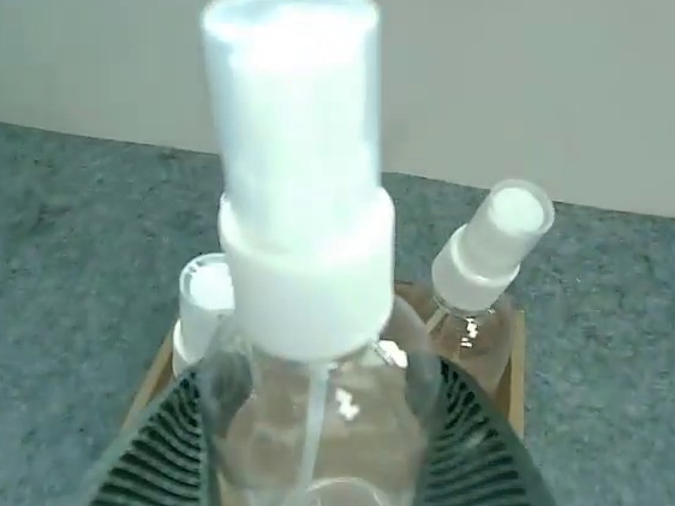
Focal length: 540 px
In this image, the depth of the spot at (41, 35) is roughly 13in.
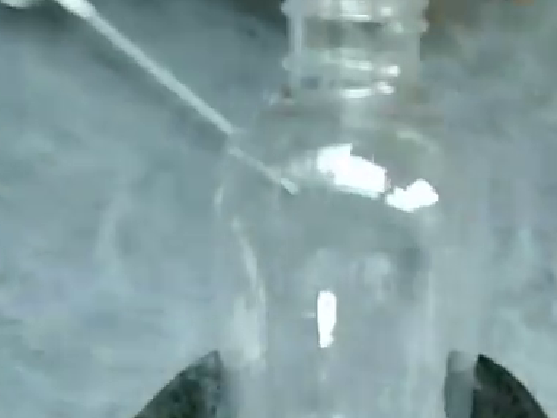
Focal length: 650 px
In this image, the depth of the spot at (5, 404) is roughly 9in.
